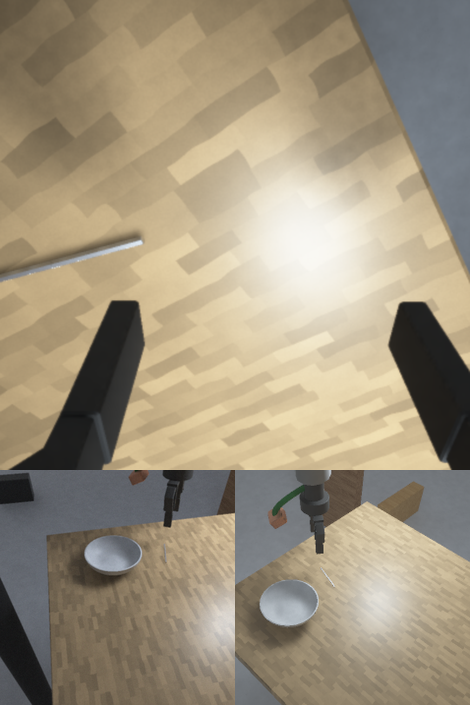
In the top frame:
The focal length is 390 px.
distance camera to the spot at x=439, y=88: 0.996 m
the spot at x=103, y=311 camera distance: 0.189 m
the spot at x=464, y=347 distance to camera: 0.199 m
the spot at x=159, y=372 depth (from camera): 0.212 m
the spot at x=47, y=55 distance from viewpoint: 0.130 m
farther from camera (the spot at x=447, y=306 vs the spot at x=284, y=131): The spot at x=447, y=306
the spot at x=447, y=306 / the spot at x=103, y=311 distance: 0.166 m
